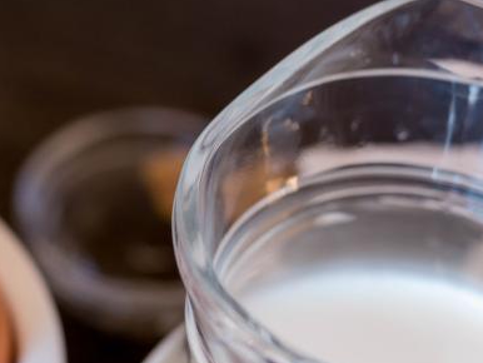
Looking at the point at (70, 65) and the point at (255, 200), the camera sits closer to the point at (255, 200).
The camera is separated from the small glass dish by 19.1 inches.
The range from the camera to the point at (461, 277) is 14.2 inches.
